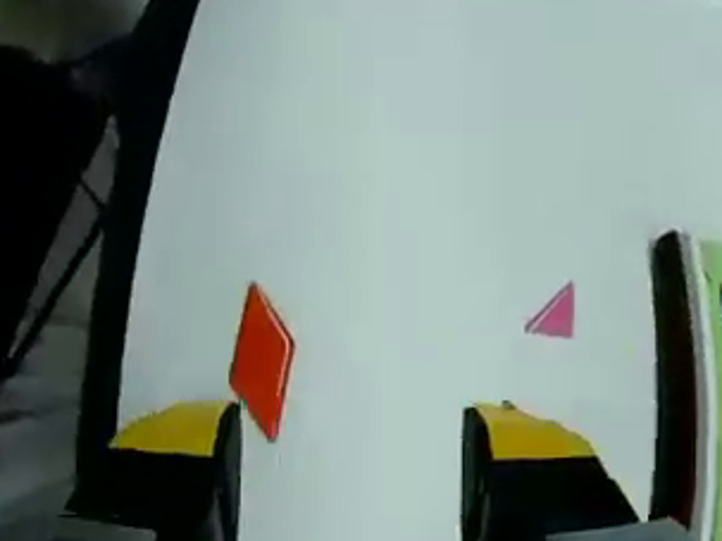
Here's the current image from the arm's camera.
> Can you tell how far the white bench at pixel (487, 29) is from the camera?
27.8 cm
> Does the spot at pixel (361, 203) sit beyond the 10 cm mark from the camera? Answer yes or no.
Yes
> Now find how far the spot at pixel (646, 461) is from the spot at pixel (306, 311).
20.8 cm
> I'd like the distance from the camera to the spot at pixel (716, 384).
23.5 cm
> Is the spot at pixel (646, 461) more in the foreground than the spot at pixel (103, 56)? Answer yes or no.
Yes
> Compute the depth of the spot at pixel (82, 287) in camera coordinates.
24.6 cm
